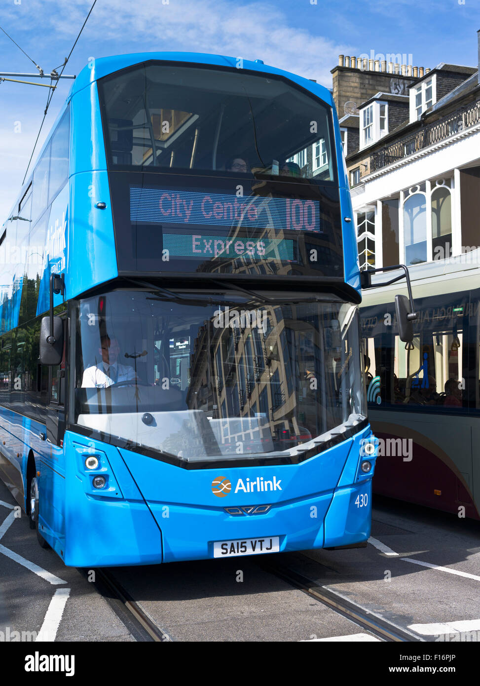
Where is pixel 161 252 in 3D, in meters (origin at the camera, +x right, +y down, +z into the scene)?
(-0.64, -0.73, 6.14)

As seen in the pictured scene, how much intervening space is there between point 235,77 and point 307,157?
3.21 feet

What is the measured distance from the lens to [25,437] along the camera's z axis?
9.27m

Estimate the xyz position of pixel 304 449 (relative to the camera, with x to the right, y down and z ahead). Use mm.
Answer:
(531, 874, 6246)

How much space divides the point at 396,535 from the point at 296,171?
14.9ft

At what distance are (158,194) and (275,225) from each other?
40.1 inches

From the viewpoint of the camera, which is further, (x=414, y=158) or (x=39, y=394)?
(x=414, y=158)

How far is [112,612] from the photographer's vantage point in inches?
227

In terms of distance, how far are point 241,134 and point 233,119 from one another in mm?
231

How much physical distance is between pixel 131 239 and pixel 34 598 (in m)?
3.03

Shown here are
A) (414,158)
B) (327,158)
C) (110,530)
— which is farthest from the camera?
(414,158)

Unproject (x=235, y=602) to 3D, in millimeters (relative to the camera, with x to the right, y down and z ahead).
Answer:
(-39, 2062, 6043)

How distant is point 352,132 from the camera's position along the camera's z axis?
32688 mm

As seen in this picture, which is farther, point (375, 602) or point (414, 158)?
point (414, 158)

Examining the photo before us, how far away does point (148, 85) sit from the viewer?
260 inches

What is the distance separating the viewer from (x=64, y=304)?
6410 millimetres

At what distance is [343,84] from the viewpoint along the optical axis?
34.5 meters

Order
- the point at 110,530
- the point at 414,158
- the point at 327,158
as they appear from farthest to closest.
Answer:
the point at 414,158
the point at 327,158
the point at 110,530

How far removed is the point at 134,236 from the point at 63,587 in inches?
122

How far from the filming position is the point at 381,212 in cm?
2694

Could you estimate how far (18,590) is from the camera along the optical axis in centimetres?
647

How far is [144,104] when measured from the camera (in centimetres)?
652
